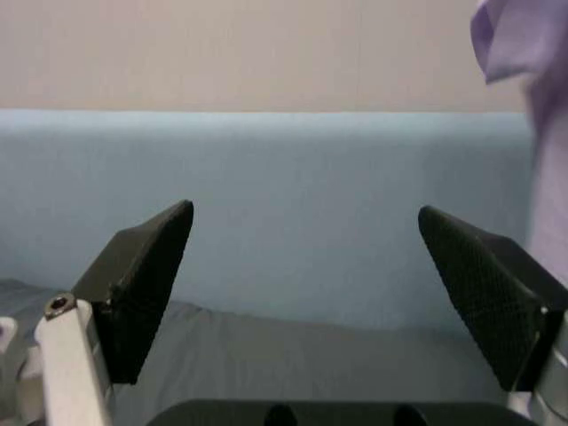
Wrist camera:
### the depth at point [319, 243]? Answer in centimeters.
68.6 centimeters

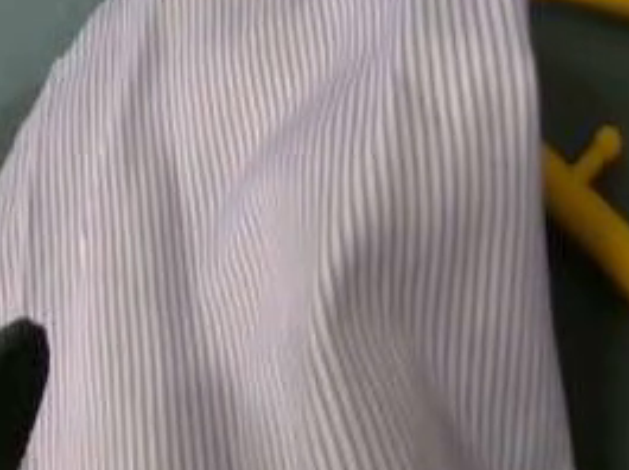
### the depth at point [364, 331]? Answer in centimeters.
14.2 centimeters

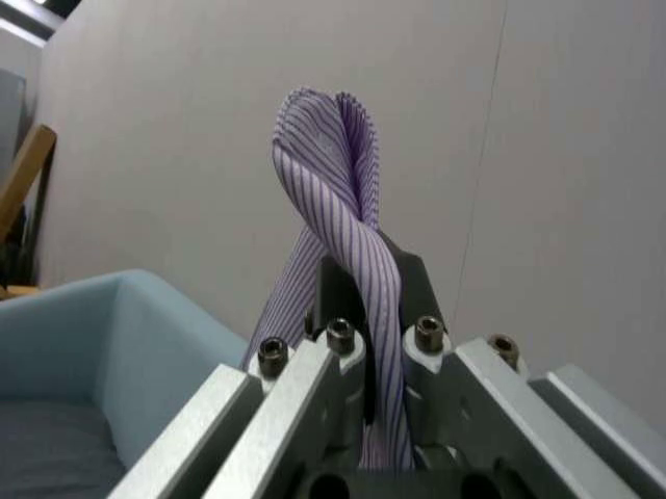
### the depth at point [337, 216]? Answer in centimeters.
11.6 centimeters

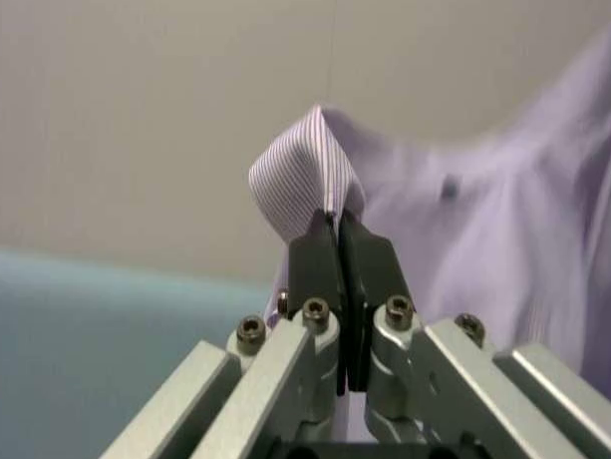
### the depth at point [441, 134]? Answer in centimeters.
62.9 centimeters

